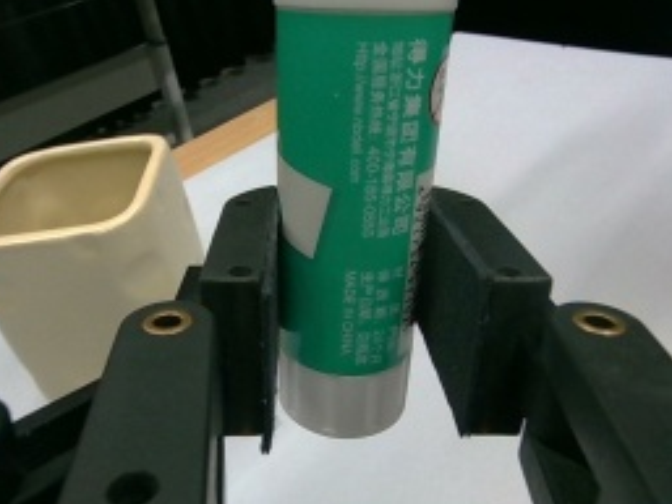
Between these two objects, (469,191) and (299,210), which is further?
(469,191)

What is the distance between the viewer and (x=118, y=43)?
2018mm

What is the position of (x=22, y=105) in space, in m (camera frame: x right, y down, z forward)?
(-0.886, -0.414, 1.551)

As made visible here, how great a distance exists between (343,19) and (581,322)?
0.172ft

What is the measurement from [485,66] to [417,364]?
1.324 ft

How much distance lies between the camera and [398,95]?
8.5 centimetres

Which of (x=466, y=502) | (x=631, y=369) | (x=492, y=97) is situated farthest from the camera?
(x=492, y=97)

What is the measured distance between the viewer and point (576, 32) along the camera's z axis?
1.24 metres

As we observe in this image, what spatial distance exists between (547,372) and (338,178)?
0.135 feet

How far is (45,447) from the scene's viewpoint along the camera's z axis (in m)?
0.07

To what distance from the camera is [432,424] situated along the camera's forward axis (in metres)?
0.25

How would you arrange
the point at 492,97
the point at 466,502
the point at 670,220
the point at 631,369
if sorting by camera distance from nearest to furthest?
the point at 631,369
the point at 466,502
the point at 670,220
the point at 492,97

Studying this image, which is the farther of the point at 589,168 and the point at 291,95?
the point at 589,168

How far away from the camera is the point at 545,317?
81 mm

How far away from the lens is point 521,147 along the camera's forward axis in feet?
1.42

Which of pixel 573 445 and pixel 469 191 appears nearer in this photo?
pixel 573 445

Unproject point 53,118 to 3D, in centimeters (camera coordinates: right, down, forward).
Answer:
(-83.7, -39.5, 163.3)

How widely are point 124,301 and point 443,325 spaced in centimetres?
15.8

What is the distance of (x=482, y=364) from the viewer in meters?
0.08

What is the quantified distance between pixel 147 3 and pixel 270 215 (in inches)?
72.62

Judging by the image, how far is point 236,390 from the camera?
0.08 m

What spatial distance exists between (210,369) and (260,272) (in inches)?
0.69

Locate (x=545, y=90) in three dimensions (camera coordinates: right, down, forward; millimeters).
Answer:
(184, -143, 512)
